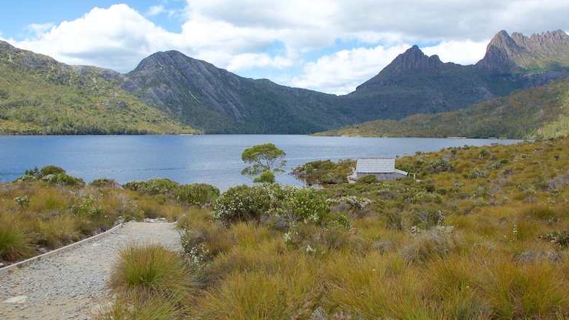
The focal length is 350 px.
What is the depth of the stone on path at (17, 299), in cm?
574.6
